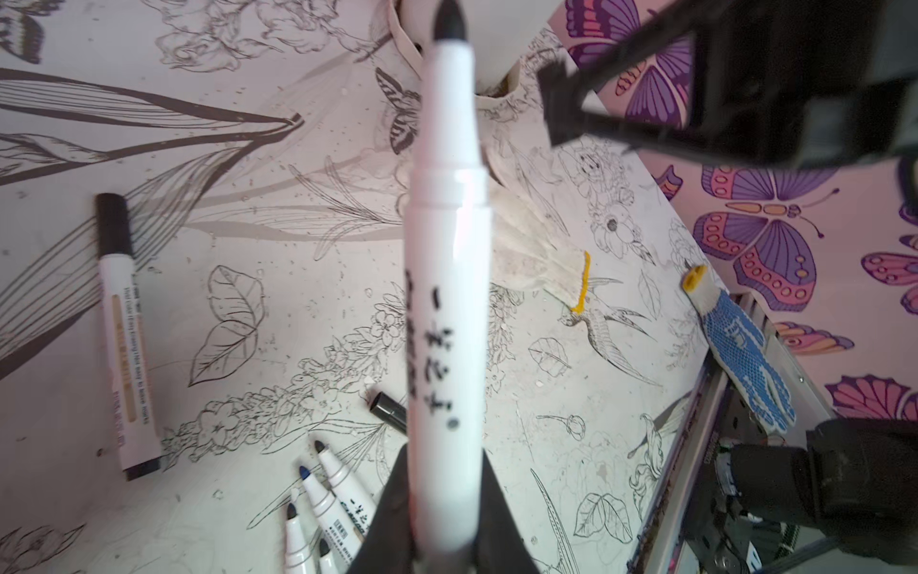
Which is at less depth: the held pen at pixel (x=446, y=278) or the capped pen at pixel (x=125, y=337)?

the held pen

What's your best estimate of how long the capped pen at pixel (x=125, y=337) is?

approximately 5.4 inches

